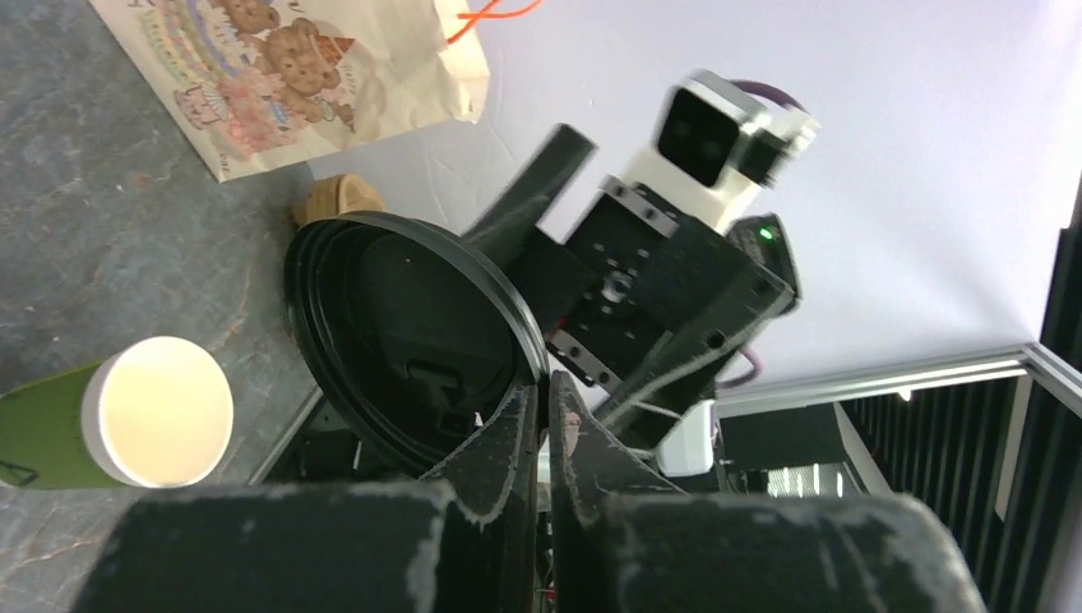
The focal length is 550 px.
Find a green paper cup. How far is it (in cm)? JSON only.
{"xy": [118, 424], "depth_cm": 28.9}
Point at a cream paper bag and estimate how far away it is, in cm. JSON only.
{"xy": [291, 79], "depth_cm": 47.2}
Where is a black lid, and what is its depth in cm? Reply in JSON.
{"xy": [419, 335], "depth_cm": 16.4}
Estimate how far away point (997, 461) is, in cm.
300.2
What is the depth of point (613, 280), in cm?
28.4
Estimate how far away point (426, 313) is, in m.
0.157
